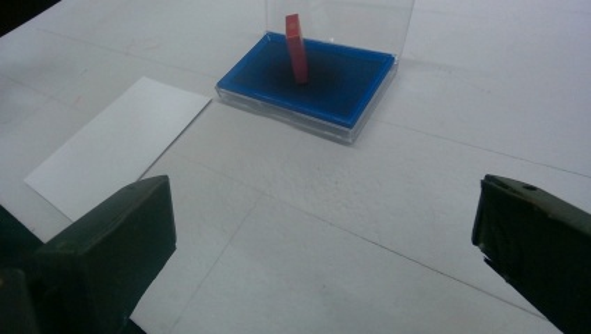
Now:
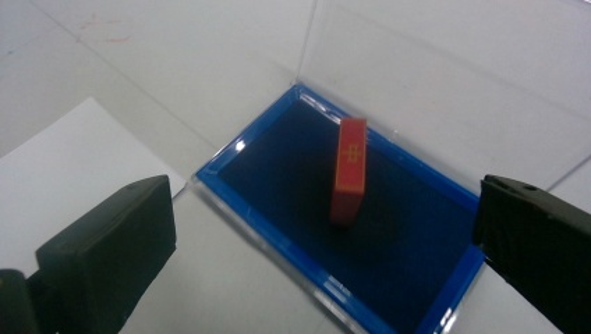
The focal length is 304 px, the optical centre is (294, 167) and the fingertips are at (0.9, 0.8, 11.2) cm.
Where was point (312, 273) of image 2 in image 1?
[291, 104]
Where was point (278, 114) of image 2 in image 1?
[258, 50]
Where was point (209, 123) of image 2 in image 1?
[219, 70]
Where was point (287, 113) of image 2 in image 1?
[264, 48]
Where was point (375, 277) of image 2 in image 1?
[326, 98]
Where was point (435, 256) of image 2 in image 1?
[357, 82]
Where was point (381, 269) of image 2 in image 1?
[328, 94]
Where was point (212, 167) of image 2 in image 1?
[225, 80]
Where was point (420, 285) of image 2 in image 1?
[350, 95]
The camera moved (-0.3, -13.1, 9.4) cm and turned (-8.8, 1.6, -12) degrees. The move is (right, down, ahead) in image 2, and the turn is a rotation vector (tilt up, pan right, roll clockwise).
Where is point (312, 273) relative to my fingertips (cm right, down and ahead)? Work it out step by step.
Same point in image 1: (291, 104)
Lens distortion: small
Without the rotation = (291, 104) rotated by (8.8, -1.6, 12) degrees = (301, 54)
Shift in y = 54 - 273 = -219 px
Pixels from centre = 54 - 167 = -113 px
Depth = (focal length * move down - pixels from centre * move ahead) / shift = (304 * (-13.1) - (-113) * 9.4) / (-219) = (-3982.4 - (-1062.2)) / (-219) = -2920.2 / (-219) = 13.3 cm
Right of the camera = (x - centre x) * depth / focal length = (312 - 294) * 13.3 / 304 = 0.8 cm
Down from the camera = (y - centre y) * depth / focal length = (273 - 167) * 13.3 / 304 = 4.6 cm
From the fingertips = (right, down, depth) - fingertips = (0.8, 4.6, 13.3) - (0.9, 0.8, 11.2) = (-0.1, 3.8, 2.1) cm
Between the fingers? no
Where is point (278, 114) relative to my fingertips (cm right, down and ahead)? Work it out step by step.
Same point in image 1: (258, 50)
Lens distortion: small
Without the rotation = (258, 50) rotated by (8.8, -1.6, 12) degrees = (279, -14)
Shift in y = -14 - 114 = -128 px
Pixels from centre = -14 - 167 = -181 px
Depth = (focal length * move down - pixels from centre * move ahead) / shift = (304 * (-13.1) - (-181) * 9.4) / (-128) = (-3982.4 - (-1701.4)) / (-128) = -2281 / (-128) = 17.8 cm
Right of the camera = (x - centre x) * depth / focal length = (278 - 294) * 17.8 / 304 = -0.9 cm
Down from the camera = (y - centre y) * depth / focal length = (114 - 167) * 17.8 / 304 = -3.1 cm
From the fingertips = (right, down, depth) - fingertips = (-0.9, -3.1, 17.8) - (0.9, 0.8, 11.2) = (-1.8, -3.9, 6.6) cm
Between the fingers? no
